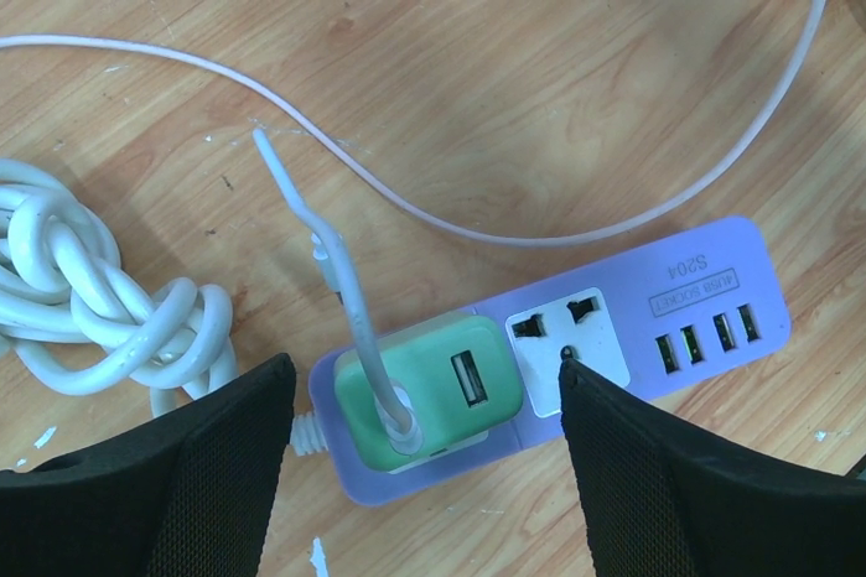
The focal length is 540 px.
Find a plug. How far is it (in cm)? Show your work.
Location: (449, 355)
Opposite edges: (346, 421), (511, 356)
Span in pixels = sqrt((511 - 346)^2 + (421 - 356)^2) = 177 px
Physical span: about 3.9 cm
Distance = focal length * physical span / span in pixels = 540 * 3.9 / 177 = 11.9 cm
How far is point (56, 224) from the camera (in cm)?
14.4
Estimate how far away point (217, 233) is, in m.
0.188
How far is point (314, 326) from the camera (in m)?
0.190
